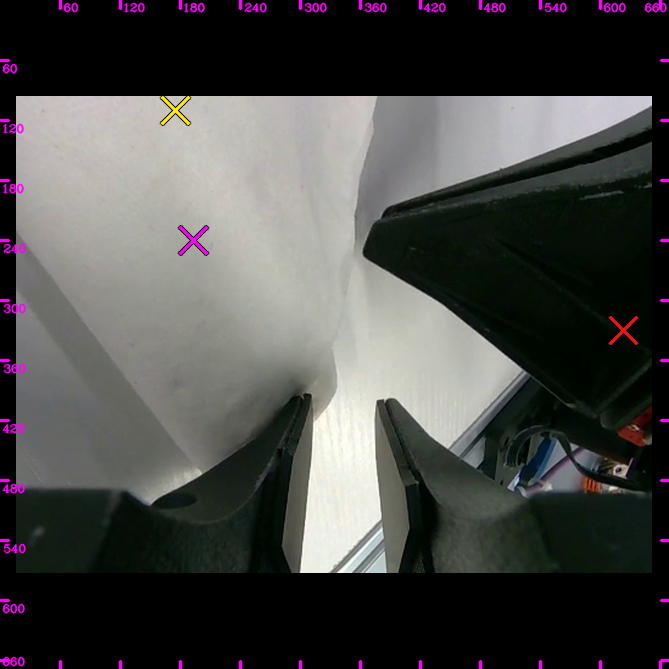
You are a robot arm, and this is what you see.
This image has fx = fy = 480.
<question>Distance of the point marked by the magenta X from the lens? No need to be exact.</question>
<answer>approximately 109 millimeters</answer>
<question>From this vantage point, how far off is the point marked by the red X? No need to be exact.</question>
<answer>approximately 113 millimeters</answer>
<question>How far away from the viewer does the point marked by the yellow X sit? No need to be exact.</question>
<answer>approximately 98 millimeters</answer>
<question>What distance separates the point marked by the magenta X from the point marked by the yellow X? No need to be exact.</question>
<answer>approximately 26 millimeters</answer>
